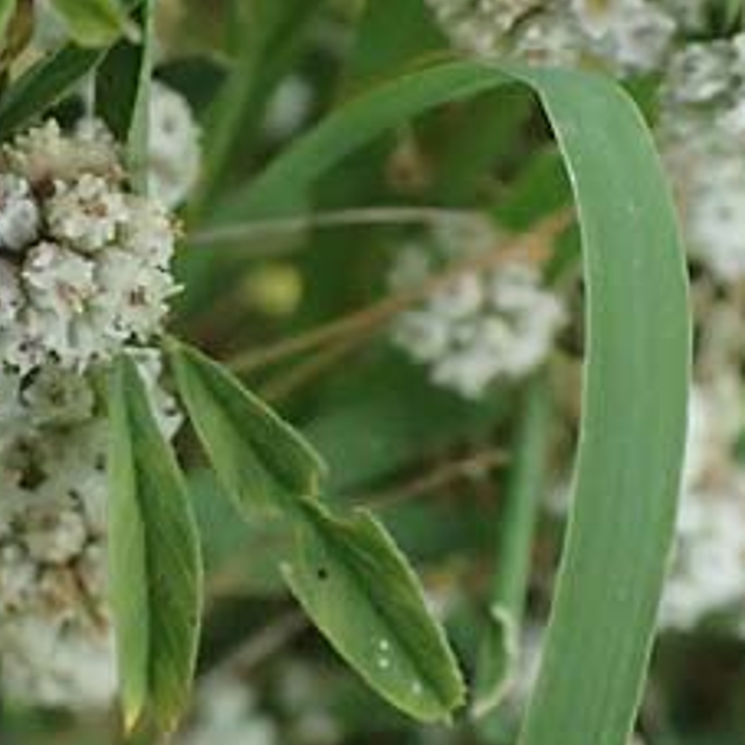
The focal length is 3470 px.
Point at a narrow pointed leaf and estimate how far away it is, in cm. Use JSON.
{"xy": [149, 559], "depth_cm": 13.3}
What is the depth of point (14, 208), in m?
0.128
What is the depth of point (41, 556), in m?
0.144
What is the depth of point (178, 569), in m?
0.133
